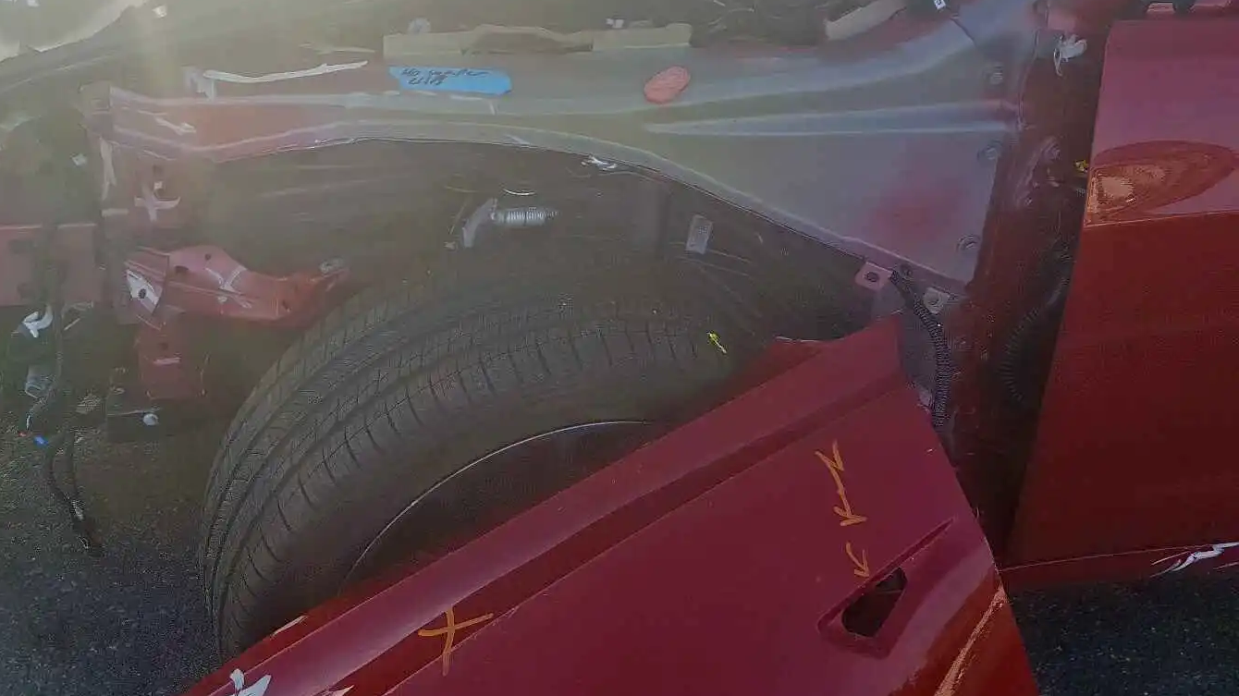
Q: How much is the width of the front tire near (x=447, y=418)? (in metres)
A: 0.267
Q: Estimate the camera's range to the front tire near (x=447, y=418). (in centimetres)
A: 156.3
